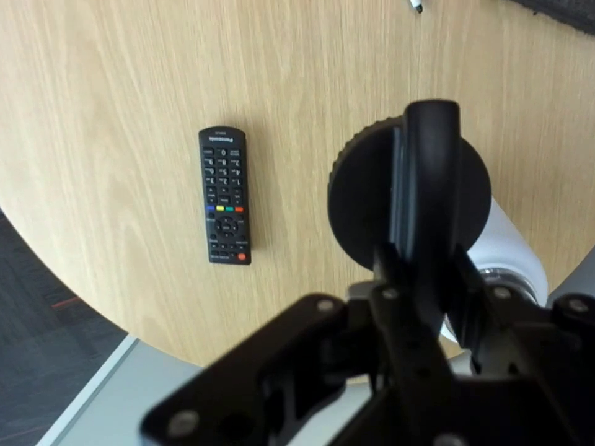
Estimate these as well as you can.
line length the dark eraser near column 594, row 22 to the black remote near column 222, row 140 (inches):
14.8
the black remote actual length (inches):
6.2
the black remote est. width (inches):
1.9
